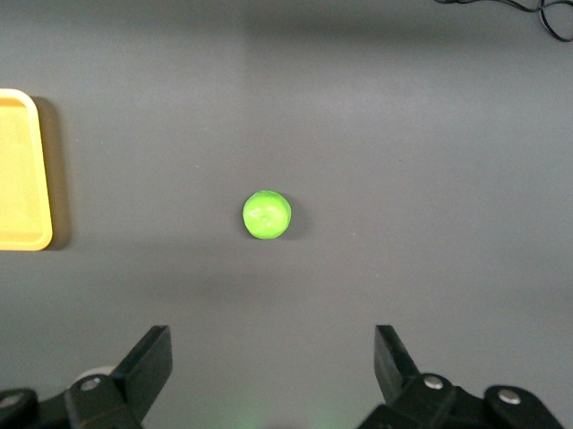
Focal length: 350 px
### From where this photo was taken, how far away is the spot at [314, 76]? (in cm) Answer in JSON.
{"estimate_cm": 55.3}

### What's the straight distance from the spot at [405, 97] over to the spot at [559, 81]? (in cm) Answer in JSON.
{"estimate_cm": 24.3}

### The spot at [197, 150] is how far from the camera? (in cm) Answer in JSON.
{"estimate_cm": 58.1}

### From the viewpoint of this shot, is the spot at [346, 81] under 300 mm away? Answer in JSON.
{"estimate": false}

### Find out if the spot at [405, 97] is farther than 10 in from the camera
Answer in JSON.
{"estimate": true}

